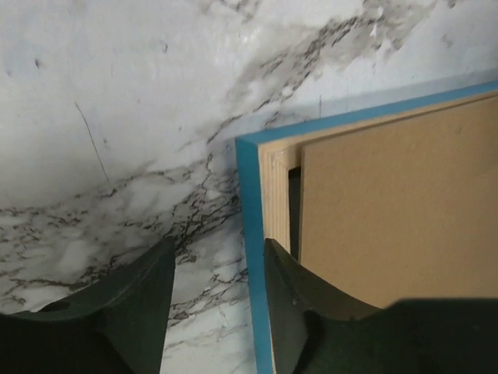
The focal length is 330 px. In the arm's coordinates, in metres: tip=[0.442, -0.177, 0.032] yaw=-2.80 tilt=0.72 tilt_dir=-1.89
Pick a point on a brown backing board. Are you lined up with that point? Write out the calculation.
Brown backing board: pixel (400, 194)
Going straight down, the gripper lands at: (206, 234)
Gap right in the picture ≈ 0.112 m
Gap up in the picture ≈ 0.010 m
Picture right, in the arm's axes = (cos(yaw), sin(yaw)) = (cos(-2.80), sin(-2.80)) = (-0.942, -0.335)
Picture up, in the arm's axes = (-sin(yaw), cos(yaw)) = (0.335, -0.942)
Move = gap right · picture right + gap up · picture up = 0.112 · (-0.942, -0.335) + 0.010 · (0.335, -0.942) = (-0.102, -0.047) m
New position = tip + move = (0.442, -0.177) + (-0.102, -0.047) = (0.340, -0.224) m
Distance to move = √((-0.102)² + (-0.047)²) = 0.112 m
Lined up (within 0.02 m)? 0.112 ≥ 0.02, so no
